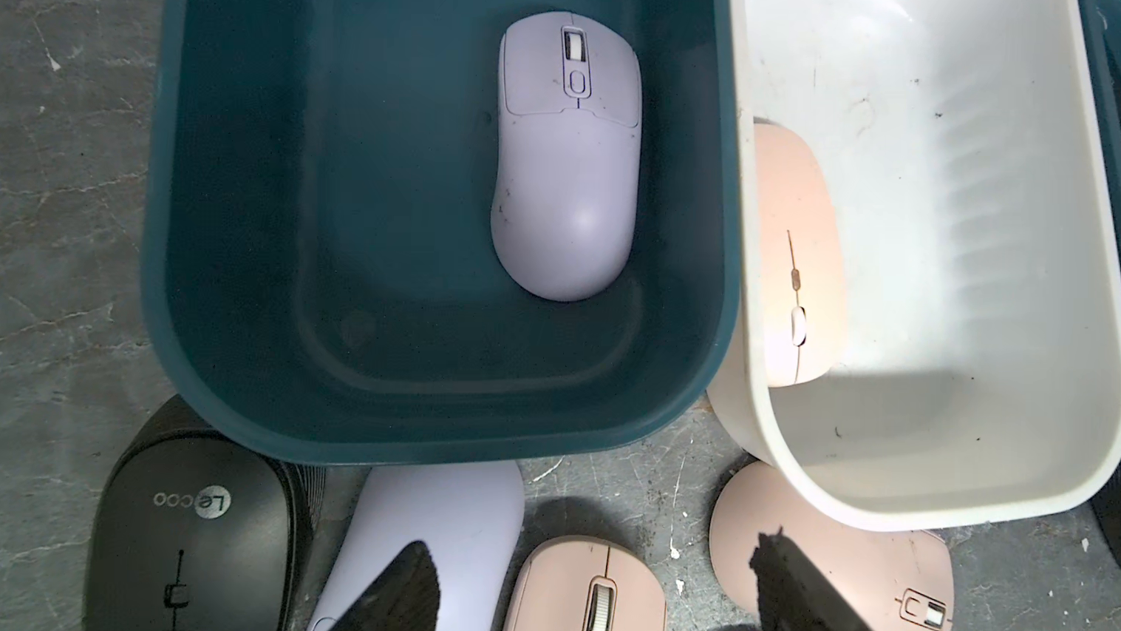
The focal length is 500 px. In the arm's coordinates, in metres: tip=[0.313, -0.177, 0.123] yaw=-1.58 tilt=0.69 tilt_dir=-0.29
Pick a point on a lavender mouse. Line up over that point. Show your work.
Lavender mouse: pixel (564, 154)
Spot straight below the gripper: (537, 483)
Error right in the picture ≈ 0.003 m
Error up in the picture ≈ 0.113 m
Picture right, in the arm's axes = (cos(yaw), sin(yaw)) = (cos(-1.58), sin(-1.58)) = (-0.009, -1.000)
Picture up, in the arm's axes = (-sin(yaw), cos(yaw)) = (1.000, -0.009)
Move = error right × picture right + error up × picture up = 0.003 × (-0.009, -1.000) + 0.113 × (1.000, -0.009) = (0.113, -0.004) m
Goal = tip + move = (0.313, -0.177) + (0.113, -0.004) = (0.426, -0.181) m
Length of the move = √(0.113² + (-0.004)²) = 0.113 m
Already lined up (within 0.02 m)? 0.113 ≥ 0.02, so no
